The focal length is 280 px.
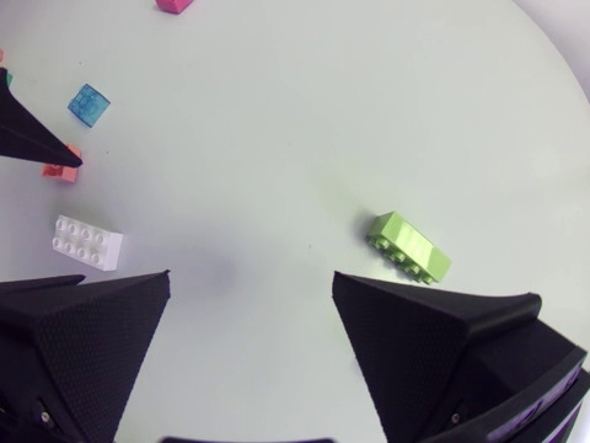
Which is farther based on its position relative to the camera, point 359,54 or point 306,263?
point 359,54

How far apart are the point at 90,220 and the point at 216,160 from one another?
0.413ft

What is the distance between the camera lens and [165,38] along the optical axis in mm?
219

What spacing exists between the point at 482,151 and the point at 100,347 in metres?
0.32

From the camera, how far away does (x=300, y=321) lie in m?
0.20

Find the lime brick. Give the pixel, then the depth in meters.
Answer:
[409, 246], 0.183 meters

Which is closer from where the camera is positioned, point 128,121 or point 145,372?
point 145,372

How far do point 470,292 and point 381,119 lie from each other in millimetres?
175

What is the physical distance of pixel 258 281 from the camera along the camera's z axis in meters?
0.20

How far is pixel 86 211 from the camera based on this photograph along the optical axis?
196 millimetres

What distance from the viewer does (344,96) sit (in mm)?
224

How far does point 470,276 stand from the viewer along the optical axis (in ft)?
0.71

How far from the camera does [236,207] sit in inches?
8.15

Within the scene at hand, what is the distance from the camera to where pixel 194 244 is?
202mm

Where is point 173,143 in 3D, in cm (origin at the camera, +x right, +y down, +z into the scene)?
(-9.8, -6.4, 20.8)

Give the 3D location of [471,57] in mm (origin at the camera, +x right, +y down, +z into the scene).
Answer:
(225, -191, 247)

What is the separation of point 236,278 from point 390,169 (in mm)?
150
